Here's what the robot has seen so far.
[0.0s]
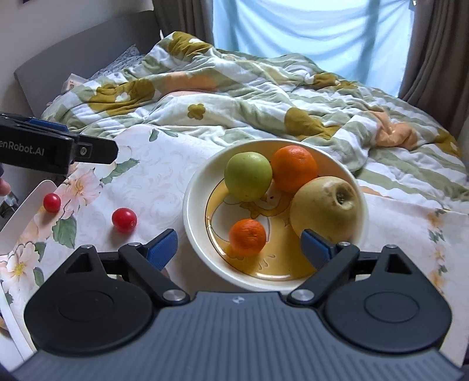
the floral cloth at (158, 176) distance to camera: 29.6 centimeters.
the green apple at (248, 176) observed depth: 22.9 centimeters.
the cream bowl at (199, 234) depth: 20.5 centimeters.
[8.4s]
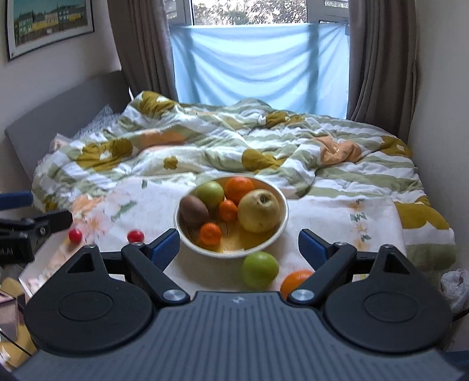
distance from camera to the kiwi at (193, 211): 35.1 centimeters.
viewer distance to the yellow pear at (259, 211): 33.1 centimeters.
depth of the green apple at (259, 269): 26.6 centimeters.
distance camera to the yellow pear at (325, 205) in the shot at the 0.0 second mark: 18.0 centimeters.
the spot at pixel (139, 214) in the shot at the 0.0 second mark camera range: 25.3 centimeters.
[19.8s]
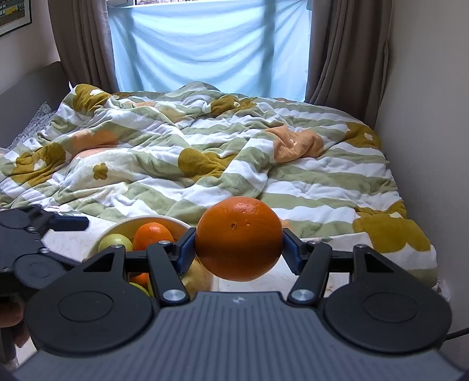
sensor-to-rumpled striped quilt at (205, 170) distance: 65.4 centimeters.
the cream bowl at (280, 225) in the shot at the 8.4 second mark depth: 34.0 centimeters.
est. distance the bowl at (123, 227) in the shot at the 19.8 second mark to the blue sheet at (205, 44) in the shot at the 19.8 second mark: 125.3 centimeters.
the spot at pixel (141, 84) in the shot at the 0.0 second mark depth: 84.3 centimeters.
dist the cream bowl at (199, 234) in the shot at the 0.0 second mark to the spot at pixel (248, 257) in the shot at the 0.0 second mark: 5.3 centimeters.
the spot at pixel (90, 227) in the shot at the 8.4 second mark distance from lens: 39.1 centimeters.
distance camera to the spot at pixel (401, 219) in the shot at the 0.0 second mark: 23.0 centimeters.
